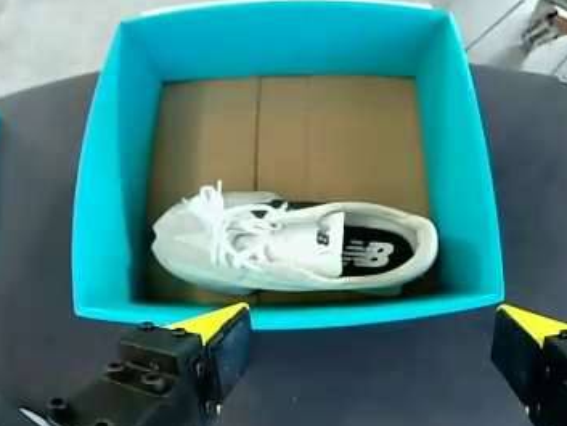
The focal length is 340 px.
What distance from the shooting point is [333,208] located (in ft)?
0.956

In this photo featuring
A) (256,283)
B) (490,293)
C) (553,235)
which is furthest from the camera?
(553,235)

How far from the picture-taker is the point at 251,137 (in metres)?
0.413

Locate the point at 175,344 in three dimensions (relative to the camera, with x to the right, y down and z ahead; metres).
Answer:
(-0.030, 0.034, 0.081)

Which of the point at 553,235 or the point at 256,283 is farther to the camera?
the point at 553,235

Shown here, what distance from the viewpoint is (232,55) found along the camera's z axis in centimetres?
38.0

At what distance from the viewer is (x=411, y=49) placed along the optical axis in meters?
0.351

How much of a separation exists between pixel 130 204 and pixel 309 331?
0.815 feet

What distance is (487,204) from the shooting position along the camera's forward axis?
24.8cm

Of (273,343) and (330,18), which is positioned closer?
(330,18)

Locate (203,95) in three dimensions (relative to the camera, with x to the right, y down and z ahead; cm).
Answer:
(-11.4, -15.1, 42.7)

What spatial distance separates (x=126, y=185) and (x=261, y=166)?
164mm

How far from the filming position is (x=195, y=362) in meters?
0.081

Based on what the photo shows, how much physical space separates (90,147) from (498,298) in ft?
1.277

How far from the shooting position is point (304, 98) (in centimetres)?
41.7

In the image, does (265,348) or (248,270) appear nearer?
(248,270)

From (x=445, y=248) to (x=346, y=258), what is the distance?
0.116 meters

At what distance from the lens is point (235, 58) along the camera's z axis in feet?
1.276

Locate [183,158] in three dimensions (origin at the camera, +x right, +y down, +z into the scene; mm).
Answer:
(-129, -66, 416)

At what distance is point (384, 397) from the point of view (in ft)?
1.140

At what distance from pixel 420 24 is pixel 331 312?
0.308 metres

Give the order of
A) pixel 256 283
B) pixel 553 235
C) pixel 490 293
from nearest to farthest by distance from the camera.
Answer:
pixel 490 293
pixel 256 283
pixel 553 235
